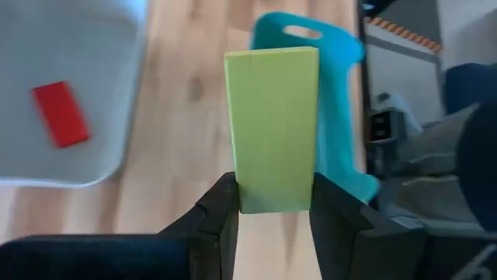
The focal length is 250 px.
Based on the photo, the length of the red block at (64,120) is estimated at 0.06m.
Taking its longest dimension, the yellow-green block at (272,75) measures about 0.06m.
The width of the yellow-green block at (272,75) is 0.03m.
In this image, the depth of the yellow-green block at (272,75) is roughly 0.08m.
